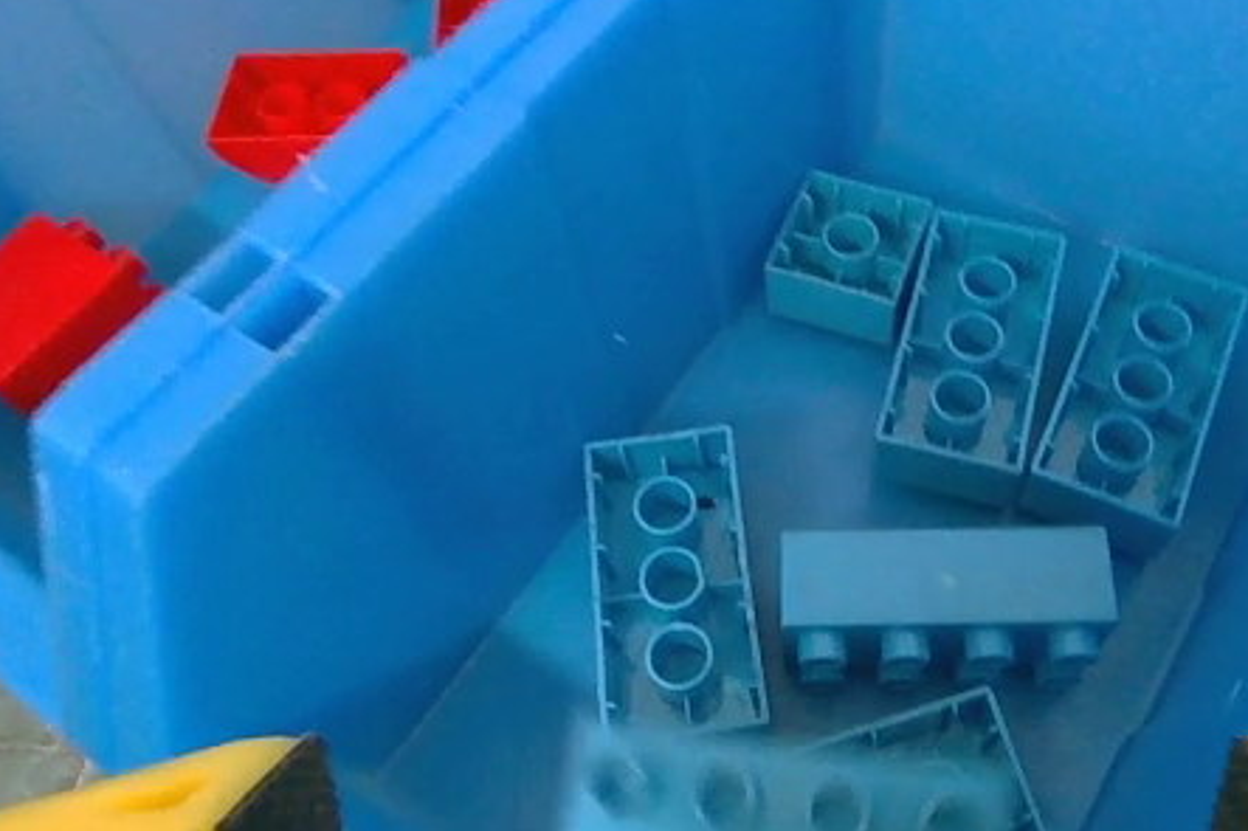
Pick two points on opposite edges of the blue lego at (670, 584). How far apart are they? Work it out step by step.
True size ≈ 3.1 cm
Edge pixels: (596, 594), (747, 574)
Apparent size = √((747 - 596)² + (594 - 574)²) = 152 px
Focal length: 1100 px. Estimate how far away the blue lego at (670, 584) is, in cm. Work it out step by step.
Depth = focal length · true size / apparent size = 1100 · 3.1 / 152 = 22.4 cm
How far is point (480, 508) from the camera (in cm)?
21.2
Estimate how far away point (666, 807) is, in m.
0.178
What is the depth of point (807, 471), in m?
0.255
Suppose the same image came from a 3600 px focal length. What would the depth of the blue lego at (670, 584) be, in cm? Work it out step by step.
Depth = focal length · true size / apparent size = 3600 · 3.1 / 152 = 73.4 cm
